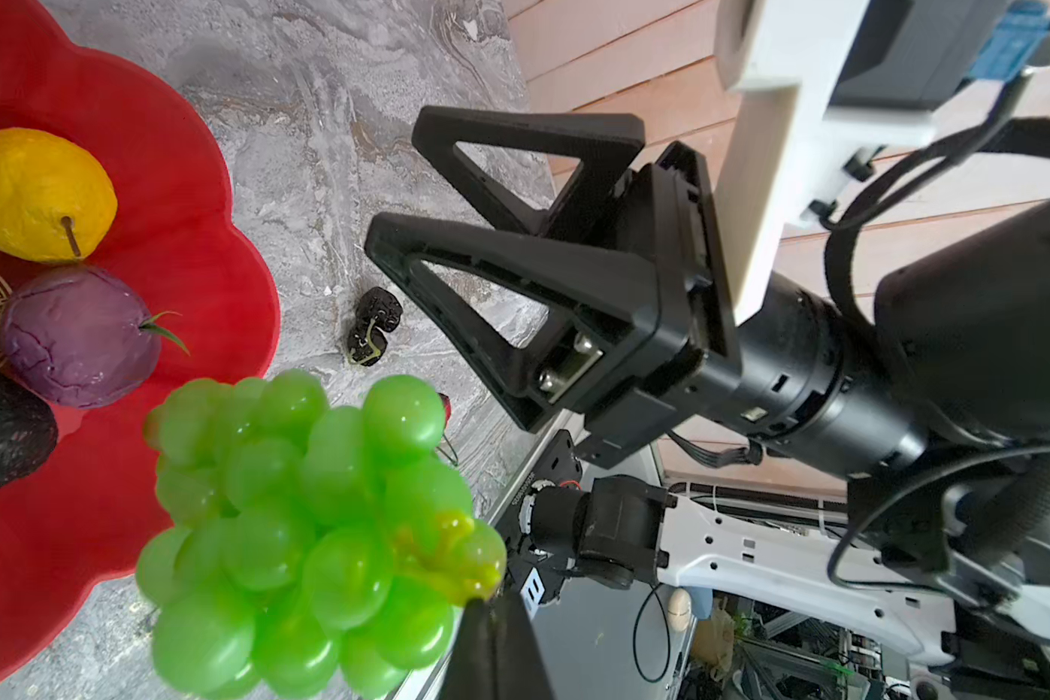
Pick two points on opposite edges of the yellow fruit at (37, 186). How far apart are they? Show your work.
True span ≈ 4.8 cm
Opposite edges: (13, 255), (56, 136)
Span in pixels = √((56 − 13)² + (255 − 136)²) = 127 px
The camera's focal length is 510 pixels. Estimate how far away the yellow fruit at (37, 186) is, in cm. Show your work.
Depth = focal length × true span / span in pixels = 510 × 4.8 / 127 = 19.3 cm
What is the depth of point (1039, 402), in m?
0.131
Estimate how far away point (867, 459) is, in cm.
18.7
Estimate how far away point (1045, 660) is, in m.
0.304
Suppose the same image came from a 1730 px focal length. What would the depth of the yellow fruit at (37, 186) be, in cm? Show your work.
Depth = focal length × true span / span in pixels = 1730 × 4.8 / 127 = 65.4 cm
